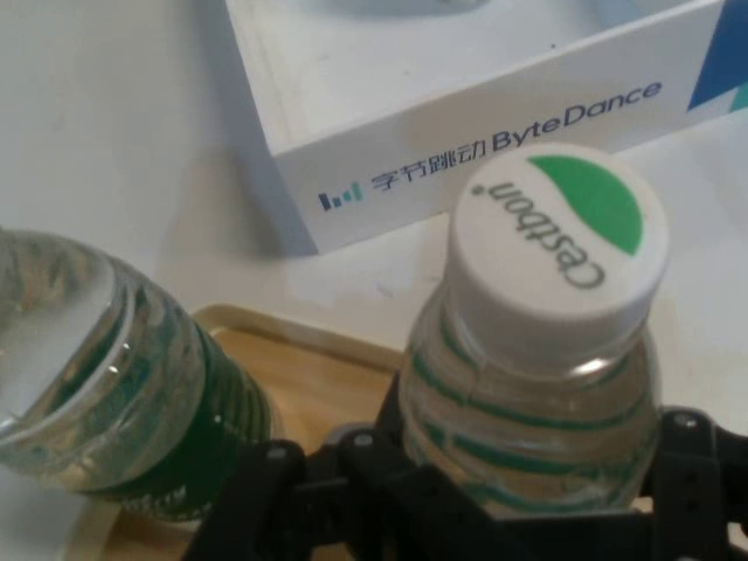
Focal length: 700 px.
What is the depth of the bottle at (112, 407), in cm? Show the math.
Real size ≈ 5.7 cm
Endpoints: (84, 492), (153, 284)
Size in pixels = √((153 - 84)² + (492 - 284)²) = 219 px
Depth = focal length × real size / size in pixels = 700 × 5.7 / 219 = 18.2 cm
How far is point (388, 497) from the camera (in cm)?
10.9
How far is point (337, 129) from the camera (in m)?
0.259
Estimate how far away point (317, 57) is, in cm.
37.8
